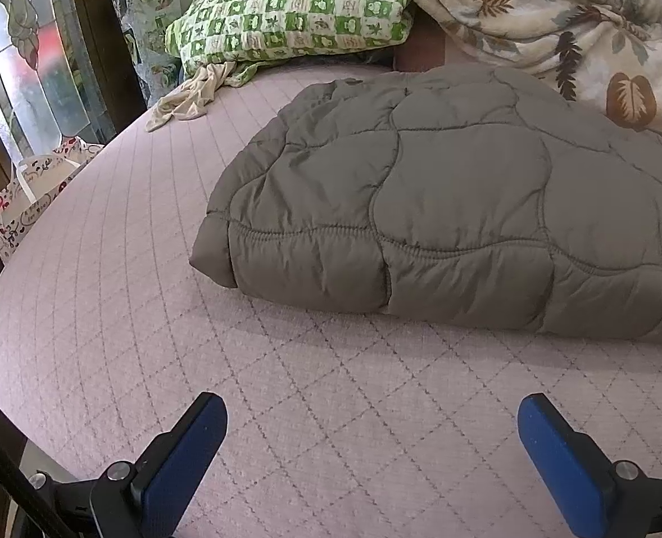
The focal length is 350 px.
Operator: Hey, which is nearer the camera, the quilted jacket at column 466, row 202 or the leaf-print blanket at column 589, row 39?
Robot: The quilted jacket
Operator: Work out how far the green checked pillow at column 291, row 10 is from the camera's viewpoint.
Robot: Approximately 19.7 inches
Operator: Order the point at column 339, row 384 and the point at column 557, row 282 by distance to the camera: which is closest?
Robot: The point at column 557, row 282
